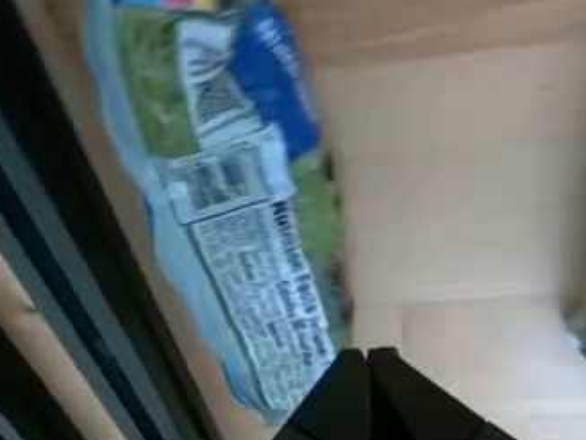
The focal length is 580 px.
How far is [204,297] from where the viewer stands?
13.6 centimetres

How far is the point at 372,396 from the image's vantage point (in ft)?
0.286

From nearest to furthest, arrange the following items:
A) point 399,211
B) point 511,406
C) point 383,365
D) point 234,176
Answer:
point 383,365 < point 234,176 < point 399,211 < point 511,406

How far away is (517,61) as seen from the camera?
121 millimetres

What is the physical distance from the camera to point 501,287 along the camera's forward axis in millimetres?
155

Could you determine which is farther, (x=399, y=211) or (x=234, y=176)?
(x=399, y=211)

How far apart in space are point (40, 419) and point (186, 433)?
0.060 m

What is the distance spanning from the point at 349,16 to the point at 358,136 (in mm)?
27

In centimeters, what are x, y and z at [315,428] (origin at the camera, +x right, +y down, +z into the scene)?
(0.3, 2.6, 7.1)

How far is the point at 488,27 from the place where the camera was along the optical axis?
0.117 meters

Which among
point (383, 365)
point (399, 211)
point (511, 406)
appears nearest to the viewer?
point (383, 365)

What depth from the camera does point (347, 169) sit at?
138mm

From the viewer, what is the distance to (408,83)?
0.416 feet

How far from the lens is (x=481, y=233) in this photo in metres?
0.147

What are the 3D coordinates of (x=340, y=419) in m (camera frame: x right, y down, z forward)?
(0.006, 0.026, 0.075)

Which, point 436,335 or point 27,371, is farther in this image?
point 27,371

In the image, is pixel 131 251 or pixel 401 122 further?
pixel 131 251

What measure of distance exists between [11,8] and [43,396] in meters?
0.141

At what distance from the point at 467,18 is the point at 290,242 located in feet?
0.191

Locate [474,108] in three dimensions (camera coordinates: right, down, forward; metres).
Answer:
(0.040, -0.024, 0.128)

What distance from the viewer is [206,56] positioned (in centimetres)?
10.6

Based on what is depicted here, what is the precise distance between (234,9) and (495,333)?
0.376 feet

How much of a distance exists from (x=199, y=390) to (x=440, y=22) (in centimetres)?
13.6
